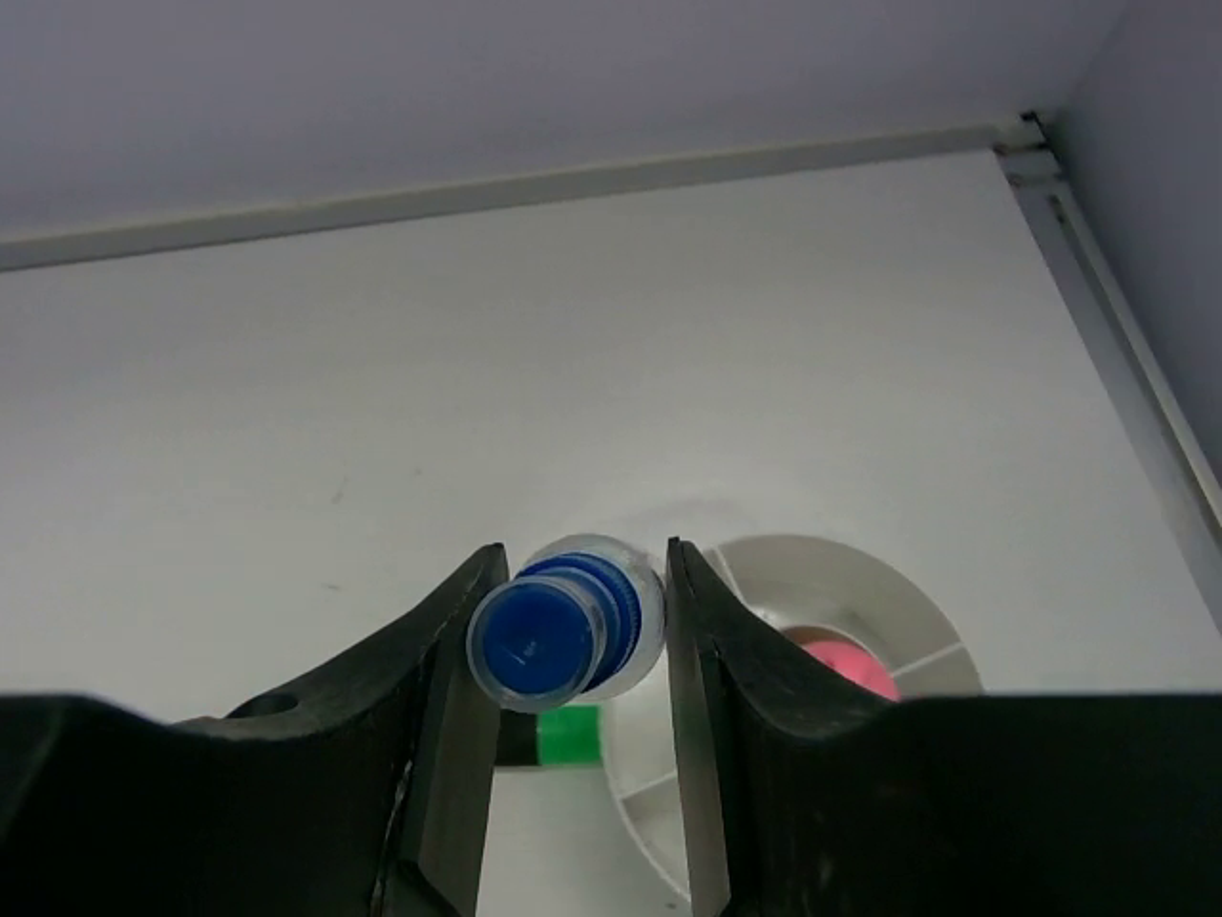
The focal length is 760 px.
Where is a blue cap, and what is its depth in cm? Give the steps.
Pixel: (537, 640)
Edges: (537, 579), (537, 694)
Apparent size = 694 − 579 = 115 px
True size ≈ 1.6 cm
Depth = focal length × true size ÷ apparent size = 760 × 1.6 ÷ 115 = 10.6 cm
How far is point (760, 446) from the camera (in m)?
0.427
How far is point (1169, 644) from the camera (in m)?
0.380
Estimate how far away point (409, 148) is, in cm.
49.3
